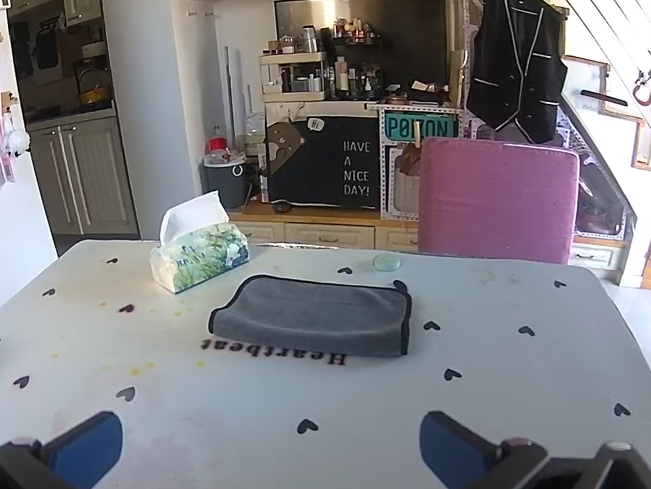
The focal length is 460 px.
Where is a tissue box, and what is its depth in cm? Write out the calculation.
Position in the image: (204, 253)
Edge pixels: (153, 275), (244, 235)
Size in the image = √((244 - 153)² + (275 - 235)²) = 99 px
Actual size ≈ 19.0 cm
Distance = focal length × actual size / size in the image = 460 × 19.0 / 99 = 88.3 cm
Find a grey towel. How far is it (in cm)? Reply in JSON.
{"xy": [297, 314], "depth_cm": 72.7}
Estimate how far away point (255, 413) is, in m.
0.562
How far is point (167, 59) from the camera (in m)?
2.115
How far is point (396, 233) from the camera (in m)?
2.312
